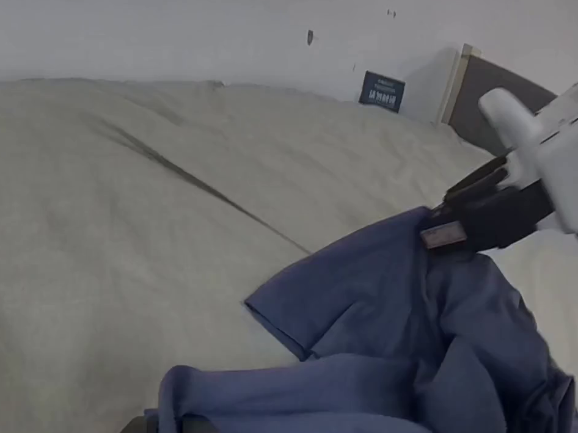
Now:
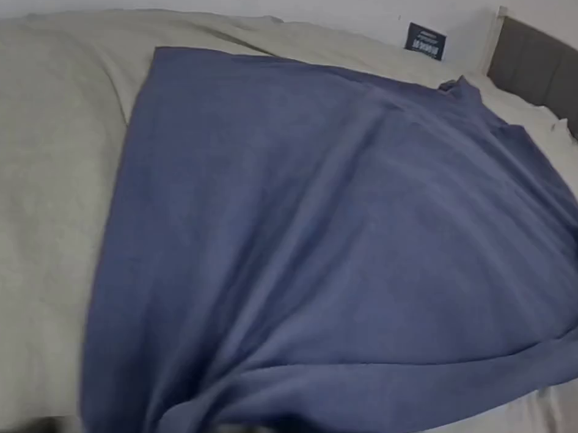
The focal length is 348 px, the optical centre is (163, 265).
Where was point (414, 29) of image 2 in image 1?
[370, 78]
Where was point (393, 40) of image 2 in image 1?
[347, 94]
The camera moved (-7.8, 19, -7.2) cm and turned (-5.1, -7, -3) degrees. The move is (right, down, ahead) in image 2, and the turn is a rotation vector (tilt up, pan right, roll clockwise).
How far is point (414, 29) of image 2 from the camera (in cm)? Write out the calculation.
Match in image 1: (370, 78)
Lens distortion: too large to triangulate
Estimated depth: about 81.8 cm
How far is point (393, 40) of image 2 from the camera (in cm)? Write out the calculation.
Match in image 1: (347, 94)
Lens distortion: too large to triangulate
Estimated depth: about 86.9 cm
